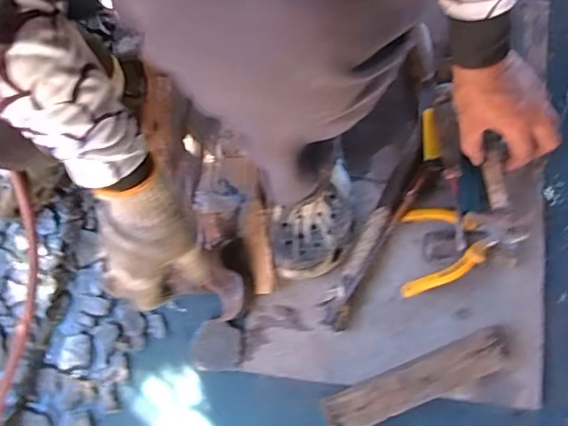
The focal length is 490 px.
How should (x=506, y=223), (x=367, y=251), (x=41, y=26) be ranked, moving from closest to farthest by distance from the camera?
(x=41, y=26), (x=506, y=223), (x=367, y=251)

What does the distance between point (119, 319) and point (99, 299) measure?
0.037 metres

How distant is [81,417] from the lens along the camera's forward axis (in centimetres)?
61.8

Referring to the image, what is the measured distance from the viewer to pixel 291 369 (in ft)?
1.974

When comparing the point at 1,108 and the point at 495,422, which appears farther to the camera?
the point at 495,422

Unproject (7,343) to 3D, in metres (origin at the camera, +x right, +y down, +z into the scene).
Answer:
(-0.356, 0.168, 0.645)

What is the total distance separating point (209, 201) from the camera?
2.127 feet

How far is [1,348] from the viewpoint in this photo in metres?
0.642

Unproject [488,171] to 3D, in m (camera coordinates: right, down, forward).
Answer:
(0.239, -0.048, 0.562)

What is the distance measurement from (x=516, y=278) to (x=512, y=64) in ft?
0.846

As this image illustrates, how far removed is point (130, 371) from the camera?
2.059 feet

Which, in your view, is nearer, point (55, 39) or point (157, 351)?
point (55, 39)

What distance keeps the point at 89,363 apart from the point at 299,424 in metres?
0.275

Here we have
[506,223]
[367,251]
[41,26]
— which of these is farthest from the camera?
[367,251]

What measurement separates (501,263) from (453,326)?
9.6 centimetres

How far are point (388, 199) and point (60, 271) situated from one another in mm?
441

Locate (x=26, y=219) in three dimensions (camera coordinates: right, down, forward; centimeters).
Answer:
(-32.0, 0.8, 61.9)

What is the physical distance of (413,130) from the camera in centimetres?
62.0

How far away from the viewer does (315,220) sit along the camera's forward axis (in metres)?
0.590

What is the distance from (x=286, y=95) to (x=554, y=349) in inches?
22.88

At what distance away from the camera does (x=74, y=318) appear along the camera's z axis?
25.04 inches

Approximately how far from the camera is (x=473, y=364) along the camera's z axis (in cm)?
55.5

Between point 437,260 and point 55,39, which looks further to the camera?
point 437,260
